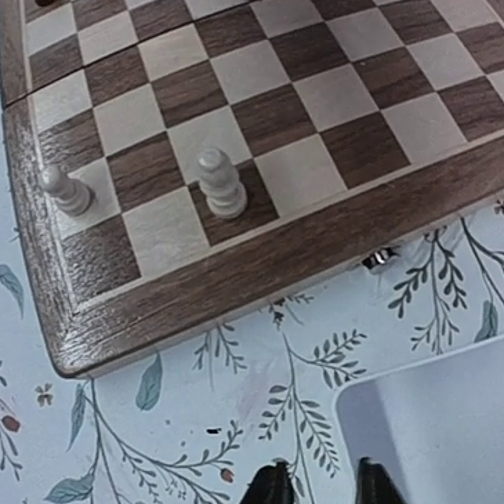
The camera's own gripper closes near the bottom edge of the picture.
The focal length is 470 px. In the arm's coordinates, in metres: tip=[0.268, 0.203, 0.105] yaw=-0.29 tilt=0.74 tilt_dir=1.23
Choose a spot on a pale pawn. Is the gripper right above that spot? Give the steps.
Pale pawn: at (71, 196)
Spot straight below the gripper: (310, 436)
Gap right in the image ≈ -0.099 m
Gap up in the image ≈ 0.096 m
Image right, in the arm's axes = (cos(yaw), sin(yaw)) = (cos(-0.29), sin(-0.29)) = (0.958, -0.286)
Image up, in the arm's axes = (-sin(yaw), cos(yaw)) = (0.286, 0.958)
Move = gap right × image right + gap up × image up = -0.099 × (0.958, -0.286) + 0.096 × (0.286, 0.958) = (-0.067, 0.120) m
Goal = tip + move = (0.268, 0.203) + (-0.067, 0.120) = (0.201, 0.323) m
Length of the move = √((-0.067)² + 0.120²) = 0.137 m
Lined up (within 0.02 m)? 0.137 ≥ 0.02, so no
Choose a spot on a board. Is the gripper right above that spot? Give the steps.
Board: at (377, 90)
Spot straight below the gripper: (310, 436)
Gap right in the image ≈ 0.034 m
Gap up in the image ≈ 0.151 m
Image right, in the arm's axes = (cos(yaw), sin(yaw)) = (cos(-0.29), sin(-0.29)) = (0.958, -0.286)
Image up, in the arm's axes = (-sin(yaw), cos(yaw)) = (0.286, 0.958)
Move = gap right × image right + gap up × image up = 0.034 × (0.958, -0.286) + 0.151 × (0.286, 0.958) = (0.076, 0.135) m
Goal = tip + move = (0.268, 0.203) + (0.076, 0.135) = (0.344, 0.338) m
Length of the move = √(0.076² + 0.135²) = 0.155 m
Lined up (within 0.02 m)? 0.155 ≥ 0.02, so no
